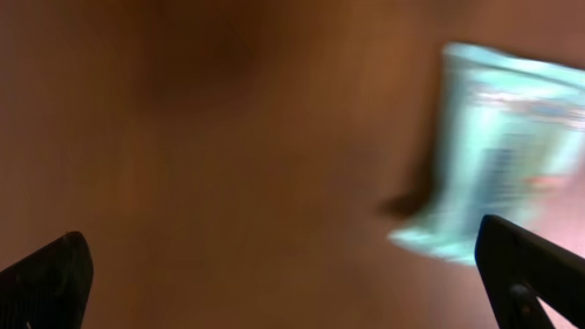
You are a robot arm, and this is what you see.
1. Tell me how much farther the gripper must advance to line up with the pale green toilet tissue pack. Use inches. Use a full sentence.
The axial distance from the jaws to the pale green toilet tissue pack is 5.2 in.
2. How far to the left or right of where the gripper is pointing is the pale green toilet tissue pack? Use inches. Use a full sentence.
The lateral move that lines the hand up with the pale green toilet tissue pack is 5.9 in to the right.
